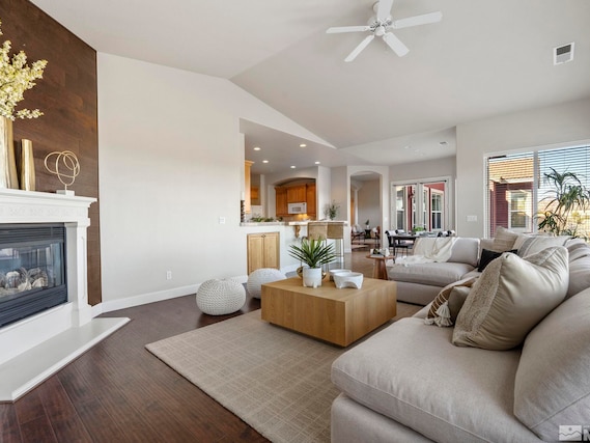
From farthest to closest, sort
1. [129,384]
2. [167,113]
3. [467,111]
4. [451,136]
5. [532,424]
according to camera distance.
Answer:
[451,136] > [467,111] > [167,113] > [129,384] > [532,424]

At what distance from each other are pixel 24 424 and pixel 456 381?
2.26 m

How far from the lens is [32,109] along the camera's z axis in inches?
107

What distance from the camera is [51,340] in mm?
2616

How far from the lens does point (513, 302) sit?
1230mm

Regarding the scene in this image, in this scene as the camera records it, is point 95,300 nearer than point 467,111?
Yes

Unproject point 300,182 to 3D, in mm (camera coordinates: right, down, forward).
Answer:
(180, -1489, 11051)

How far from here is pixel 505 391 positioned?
104 centimetres

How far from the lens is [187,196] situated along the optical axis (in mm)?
4429

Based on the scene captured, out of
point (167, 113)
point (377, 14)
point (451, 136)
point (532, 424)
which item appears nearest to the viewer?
point (532, 424)

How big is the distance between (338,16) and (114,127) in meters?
3.06

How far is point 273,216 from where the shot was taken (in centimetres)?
1130

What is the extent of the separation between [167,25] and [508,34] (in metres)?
3.89

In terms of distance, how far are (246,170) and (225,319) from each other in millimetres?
4619

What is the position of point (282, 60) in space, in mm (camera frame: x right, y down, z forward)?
(-192, -2404, 4372)

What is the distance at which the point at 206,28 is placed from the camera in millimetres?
3406

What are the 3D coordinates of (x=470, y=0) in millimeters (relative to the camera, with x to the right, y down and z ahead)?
(1821, -2301, 3079)

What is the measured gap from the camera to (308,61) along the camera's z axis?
4320 mm

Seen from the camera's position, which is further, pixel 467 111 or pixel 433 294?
pixel 467 111

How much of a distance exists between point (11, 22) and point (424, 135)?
6320mm

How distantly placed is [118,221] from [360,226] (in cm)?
1096

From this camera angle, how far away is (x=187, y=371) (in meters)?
2.15

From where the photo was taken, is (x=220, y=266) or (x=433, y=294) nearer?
(x=433, y=294)
